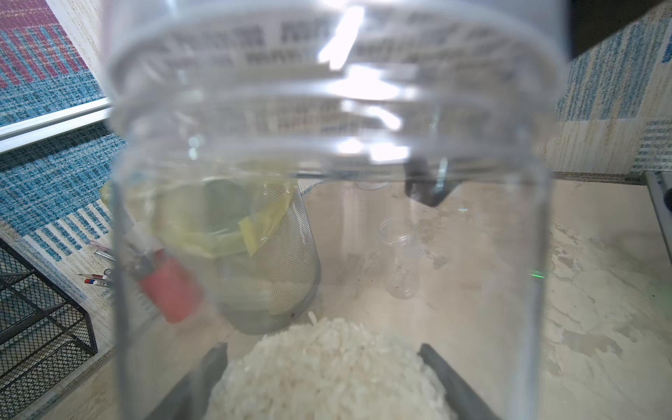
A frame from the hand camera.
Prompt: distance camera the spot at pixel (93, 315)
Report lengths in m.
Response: 0.454 meters

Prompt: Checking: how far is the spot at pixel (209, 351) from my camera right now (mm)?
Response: 88 millimeters

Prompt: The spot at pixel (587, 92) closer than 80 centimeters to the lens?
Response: Yes

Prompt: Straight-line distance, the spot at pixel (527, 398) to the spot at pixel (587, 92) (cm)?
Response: 53.1 centimeters

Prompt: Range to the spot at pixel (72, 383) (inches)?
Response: 16.4 inches

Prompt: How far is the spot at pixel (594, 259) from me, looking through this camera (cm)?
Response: 34.6 centimeters

